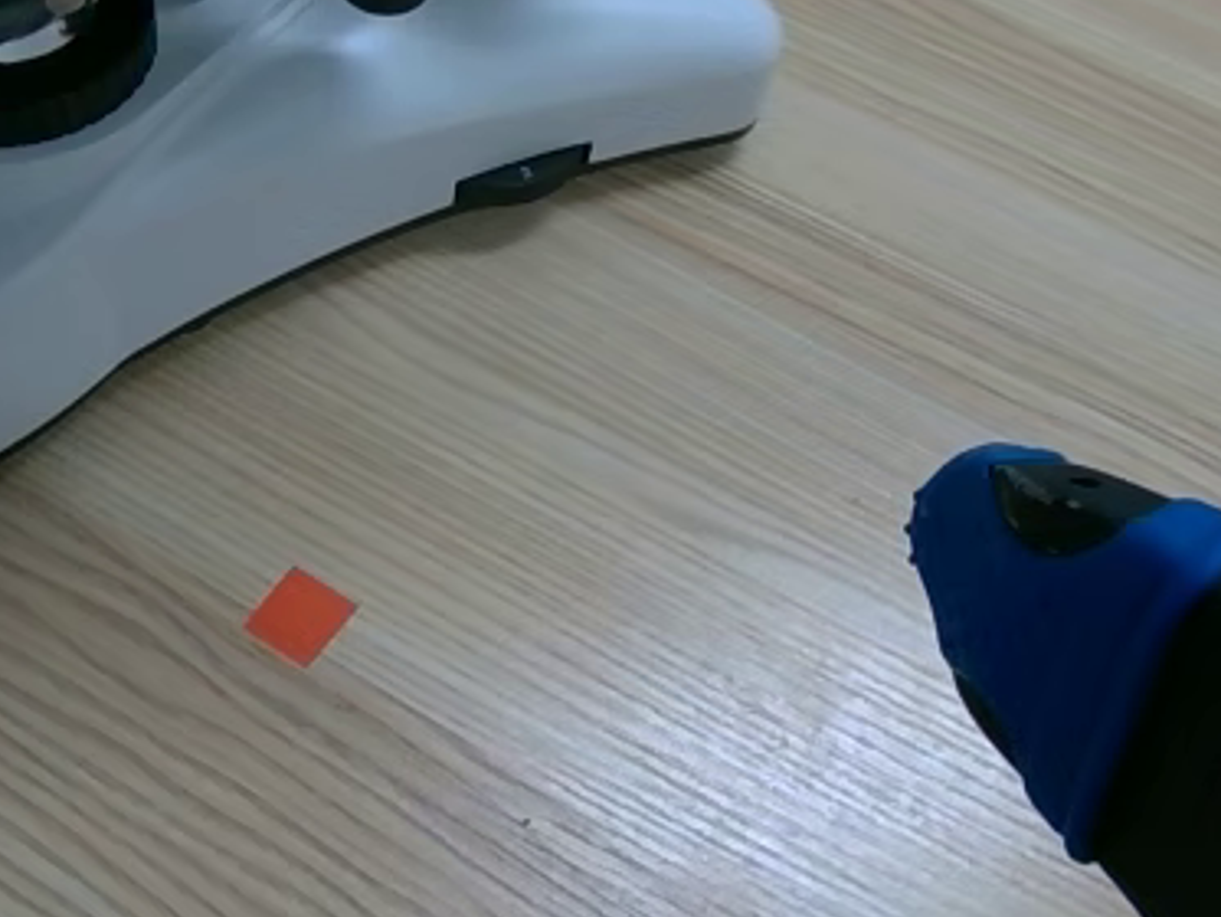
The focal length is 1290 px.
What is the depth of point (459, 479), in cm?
32.6
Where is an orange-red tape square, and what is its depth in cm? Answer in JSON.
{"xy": [306, 617], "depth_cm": 30.3}
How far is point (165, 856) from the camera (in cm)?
27.1
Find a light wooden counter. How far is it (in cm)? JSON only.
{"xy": [761, 826], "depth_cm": 28.9}
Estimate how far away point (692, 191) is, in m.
0.387
